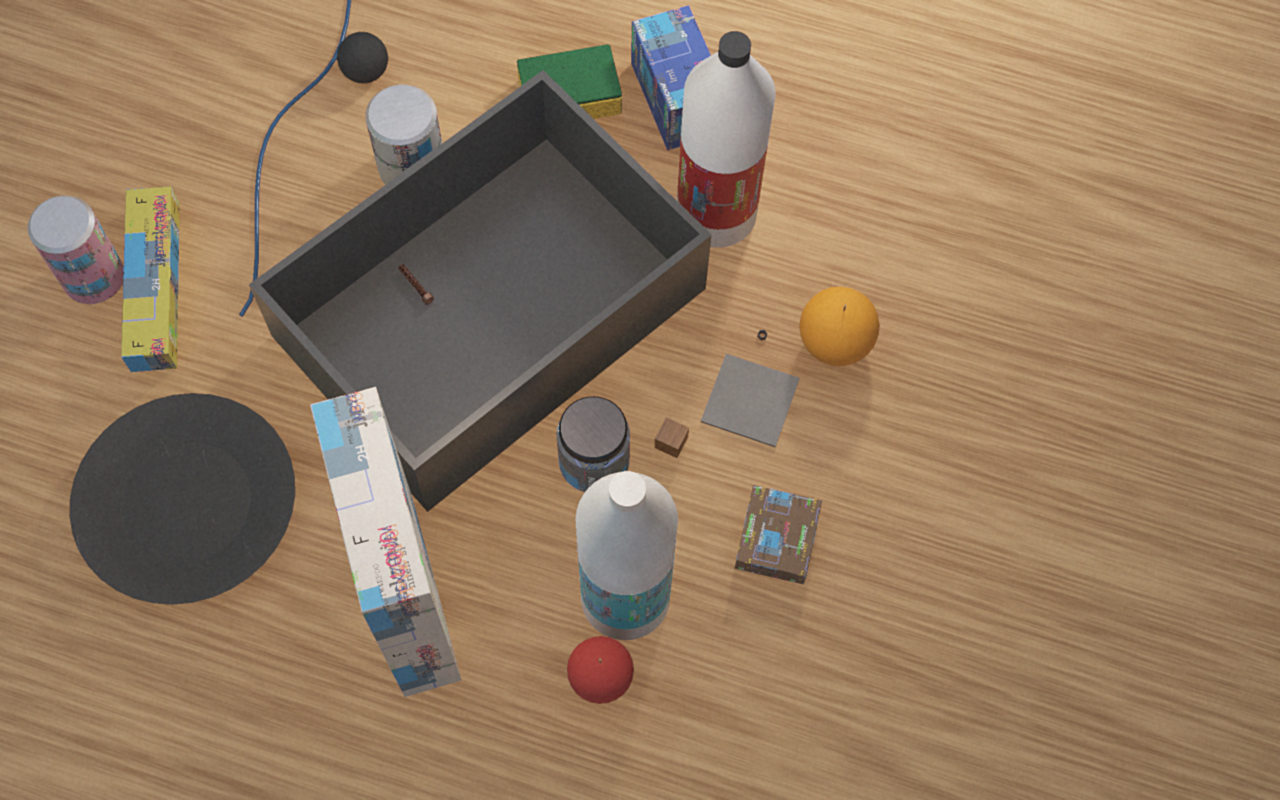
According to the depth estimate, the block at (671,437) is 1.70 meters from the camera.
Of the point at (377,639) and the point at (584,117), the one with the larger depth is the point at (584,117).
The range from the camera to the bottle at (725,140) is 1.61 meters.
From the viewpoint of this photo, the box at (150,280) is 1.74 meters away.
